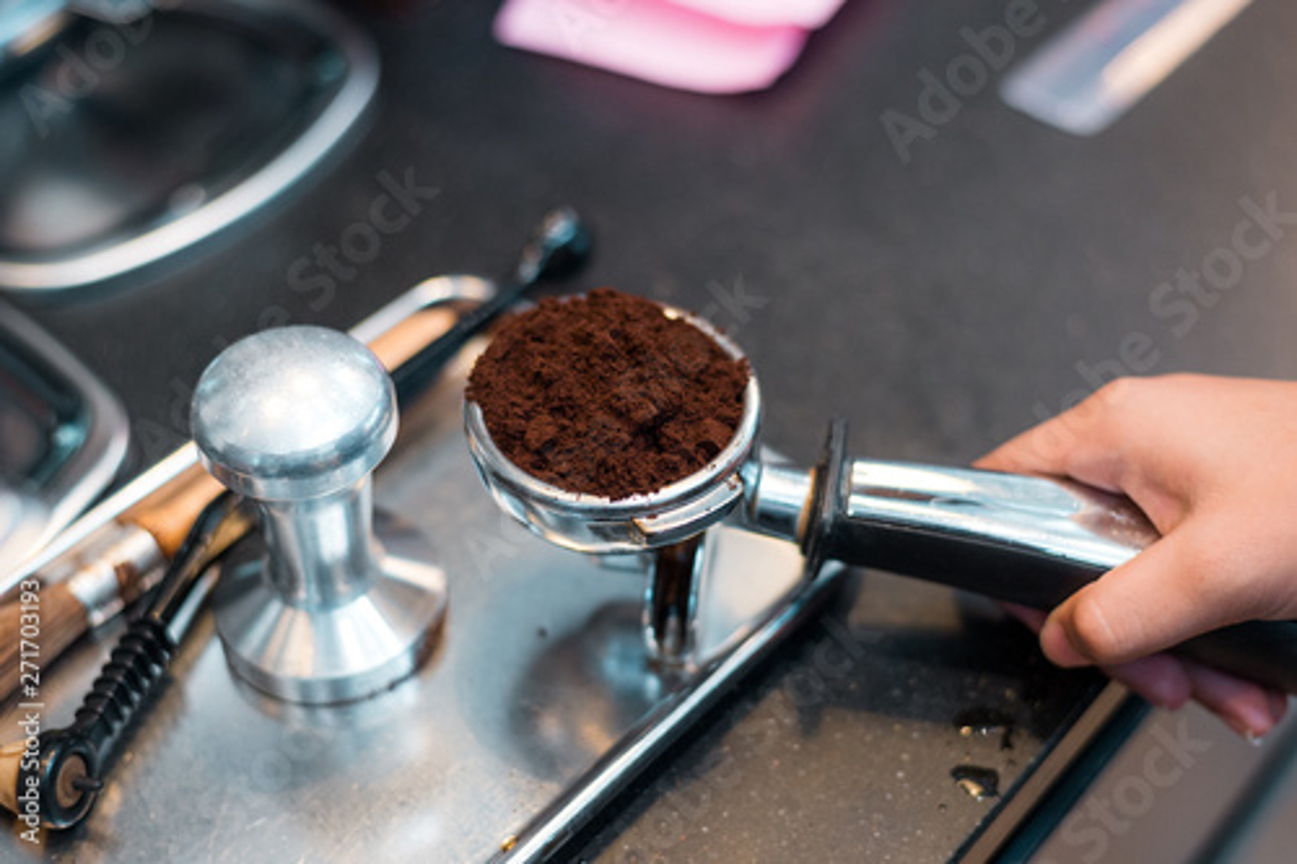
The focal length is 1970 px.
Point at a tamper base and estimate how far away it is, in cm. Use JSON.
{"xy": [333, 631], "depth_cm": 50.2}
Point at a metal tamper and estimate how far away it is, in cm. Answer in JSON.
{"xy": [315, 520], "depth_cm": 48.2}
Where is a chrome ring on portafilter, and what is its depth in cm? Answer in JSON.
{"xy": [639, 517], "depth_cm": 44.9}
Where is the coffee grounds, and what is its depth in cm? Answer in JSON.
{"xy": [608, 395], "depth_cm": 46.5}
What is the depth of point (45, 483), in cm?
56.1
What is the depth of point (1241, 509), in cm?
49.8
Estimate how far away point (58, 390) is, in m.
0.582
